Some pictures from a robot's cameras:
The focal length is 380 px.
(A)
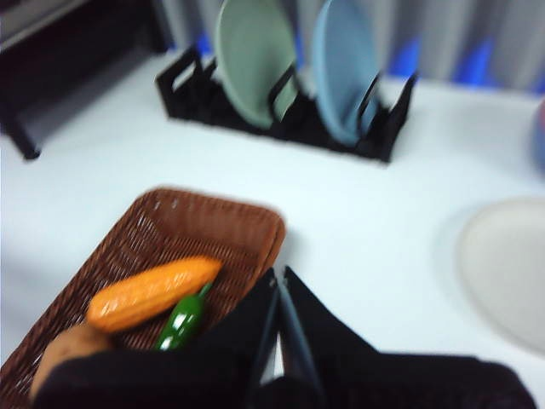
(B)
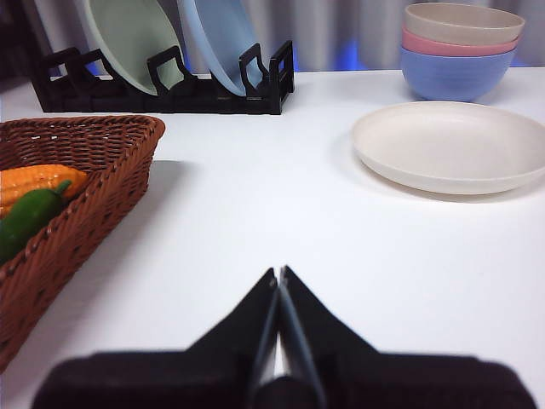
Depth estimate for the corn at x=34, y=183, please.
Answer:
Approx. 31.5 centimetres.
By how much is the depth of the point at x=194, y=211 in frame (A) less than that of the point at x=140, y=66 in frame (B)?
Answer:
11.9 centimetres.
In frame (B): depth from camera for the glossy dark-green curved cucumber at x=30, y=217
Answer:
Approx. 28.1 centimetres.
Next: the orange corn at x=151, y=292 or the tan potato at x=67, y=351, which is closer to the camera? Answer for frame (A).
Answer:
The tan potato.
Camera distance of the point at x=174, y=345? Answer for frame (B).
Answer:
Approx. 23.8 centimetres.
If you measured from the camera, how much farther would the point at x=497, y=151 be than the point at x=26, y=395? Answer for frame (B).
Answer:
Approx. 18.9 centimetres.
